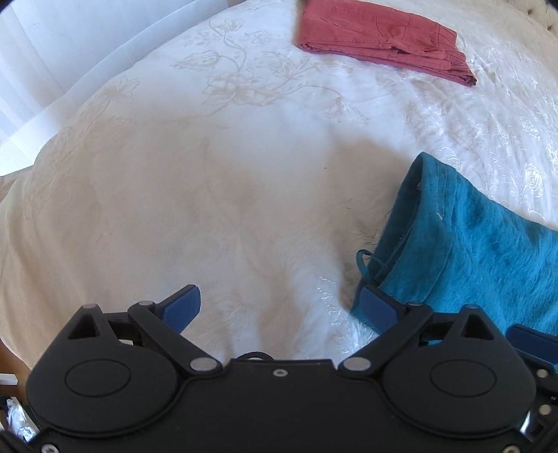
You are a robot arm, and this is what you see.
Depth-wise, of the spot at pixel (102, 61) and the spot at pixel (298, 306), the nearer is the spot at pixel (298, 306).
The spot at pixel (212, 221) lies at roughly 20.4 cm from the camera.
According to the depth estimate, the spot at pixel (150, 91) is 24.0 cm from the camera.
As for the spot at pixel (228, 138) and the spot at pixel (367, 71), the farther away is the spot at pixel (367, 71).
